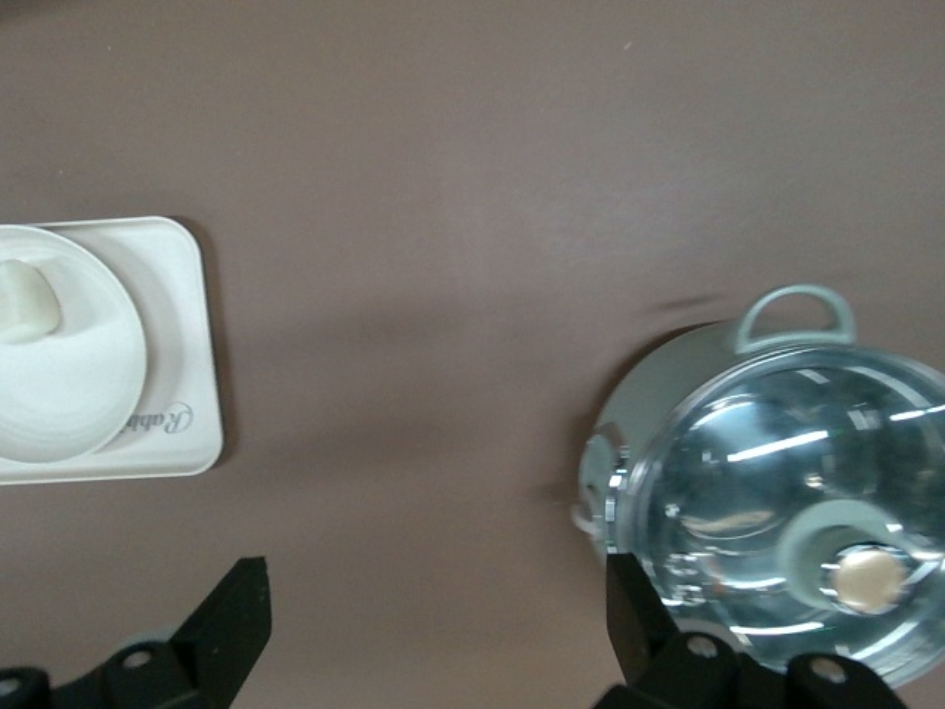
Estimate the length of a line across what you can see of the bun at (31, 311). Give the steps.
True size ~ 6.3 cm
Opposite edges: (31, 265), (31, 341)
Size in the image = 341 - 265 = 76 px
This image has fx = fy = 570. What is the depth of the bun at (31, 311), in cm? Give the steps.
Depth = focal length * true size / size in the image = 570 * 6.3 / 76 = 47.2 cm
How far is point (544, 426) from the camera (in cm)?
49.2
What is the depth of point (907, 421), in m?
0.39
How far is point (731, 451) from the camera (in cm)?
44.6
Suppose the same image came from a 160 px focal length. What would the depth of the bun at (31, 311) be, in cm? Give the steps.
Depth = focal length * true size / size in the image = 160 * 6.3 / 76 = 13.3 cm
